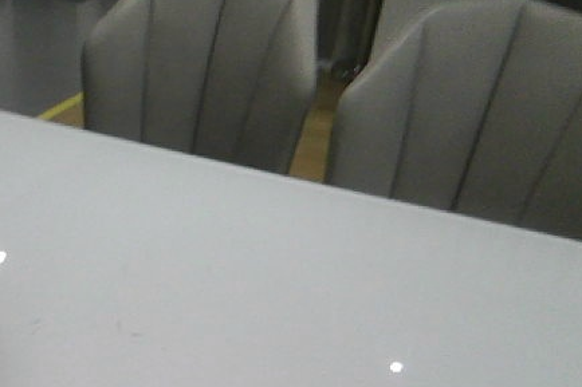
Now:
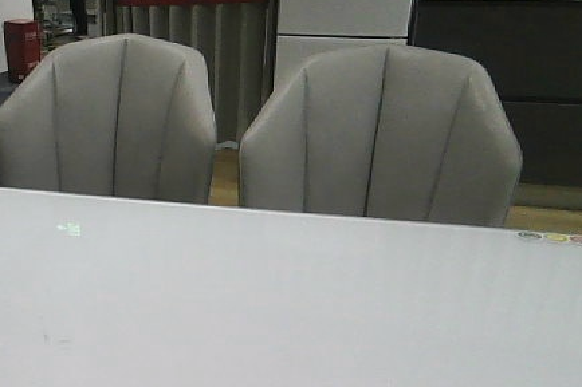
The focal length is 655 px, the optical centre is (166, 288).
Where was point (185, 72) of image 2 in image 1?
[293, 7]
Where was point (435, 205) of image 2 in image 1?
[543, 189]
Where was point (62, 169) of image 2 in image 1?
[147, 99]
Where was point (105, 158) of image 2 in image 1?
[193, 92]
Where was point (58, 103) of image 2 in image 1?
[151, 28]
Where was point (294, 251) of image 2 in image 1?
[383, 248]
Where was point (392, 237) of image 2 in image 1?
[493, 244]
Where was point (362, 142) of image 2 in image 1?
[475, 108]
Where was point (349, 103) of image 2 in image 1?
[468, 63]
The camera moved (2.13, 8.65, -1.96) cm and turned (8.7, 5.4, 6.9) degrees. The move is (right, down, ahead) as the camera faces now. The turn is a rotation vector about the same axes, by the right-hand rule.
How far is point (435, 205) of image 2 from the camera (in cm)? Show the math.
In image 1: (543, 189)
Lens distortion: small
Corrected for the turn = (543, 189) rotated by (-8.7, -5.4, -6.9) degrees = (452, 253)
Parallax in y = 253 - 205 = 48 px
Pixels from centre = 253 - 288 = -35 px
Depth = (focal length * move down - pixels from centre * move ahead) / parallax = (655 * 8.65 - (-35) * (-1.96)) / 48 = (5665.75 - 68.6) / 48 = 5597.15 / 48 = 116.6 cm
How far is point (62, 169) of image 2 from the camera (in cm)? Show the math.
In image 1: (147, 99)
Lens distortion: small
Corrected for the turn = (147, 99) rotated by (-8.7, -5.4, -6.9) degrees = (70, 209)
Parallax in y = 209 - 169 = 40 px
Pixels from centre = 209 - 288 = -79 px
Depth = (focal length * move down - pixels from centre * move ahead) / parallax = (655 * 8.65 - (-79) * (-1.96)) / 40 = (5665.75 - 154.84) / 40 = 5510.91 / 40 = 137.8 cm
